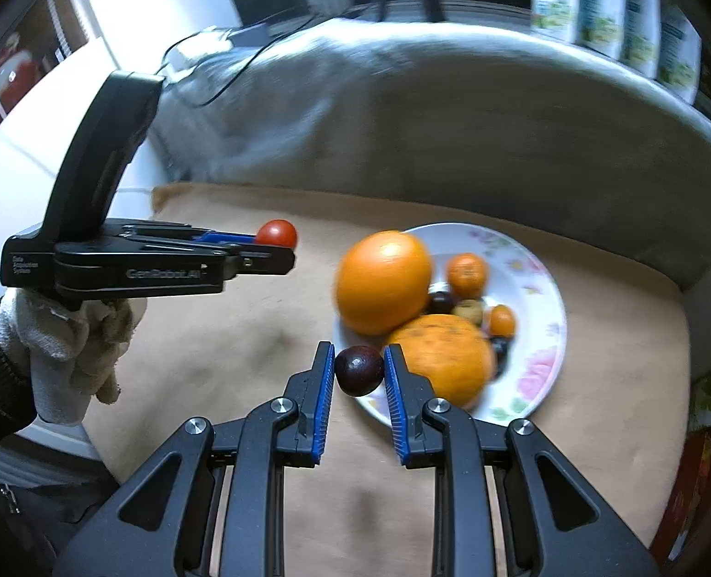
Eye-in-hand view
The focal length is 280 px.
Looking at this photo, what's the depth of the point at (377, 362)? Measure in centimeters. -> 11.7 centimeters
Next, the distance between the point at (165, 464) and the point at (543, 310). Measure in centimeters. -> 23.6 centimeters
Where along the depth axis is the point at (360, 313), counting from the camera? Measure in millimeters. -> 180 millimeters
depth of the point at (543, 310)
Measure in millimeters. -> 183 millimeters
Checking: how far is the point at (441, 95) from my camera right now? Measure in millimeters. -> 168 millimeters
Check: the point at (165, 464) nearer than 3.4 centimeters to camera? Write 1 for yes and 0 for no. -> 0
